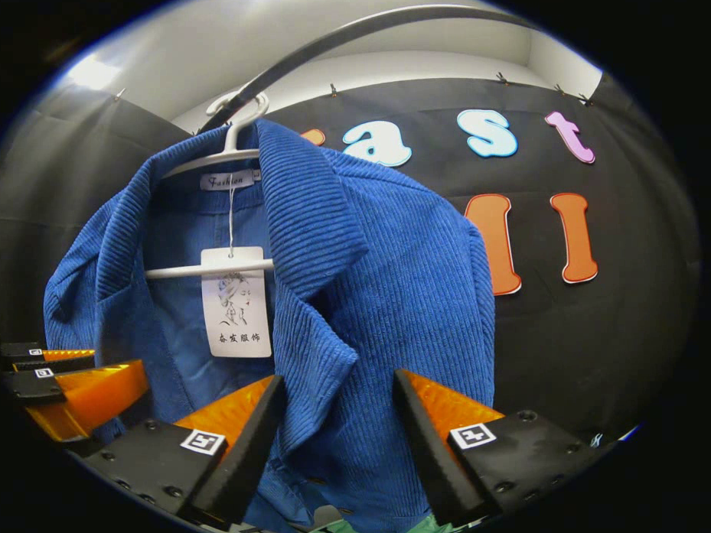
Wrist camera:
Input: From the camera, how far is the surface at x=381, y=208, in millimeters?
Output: About 160 mm
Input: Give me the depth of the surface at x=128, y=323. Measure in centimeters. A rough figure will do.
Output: About 11 cm
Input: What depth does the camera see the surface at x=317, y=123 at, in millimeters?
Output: About 872 mm
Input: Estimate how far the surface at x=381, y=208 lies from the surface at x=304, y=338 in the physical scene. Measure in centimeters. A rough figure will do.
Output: About 11 cm
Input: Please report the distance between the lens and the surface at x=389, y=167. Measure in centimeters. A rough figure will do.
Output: About 74 cm
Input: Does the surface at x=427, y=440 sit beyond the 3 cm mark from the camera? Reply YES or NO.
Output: YES
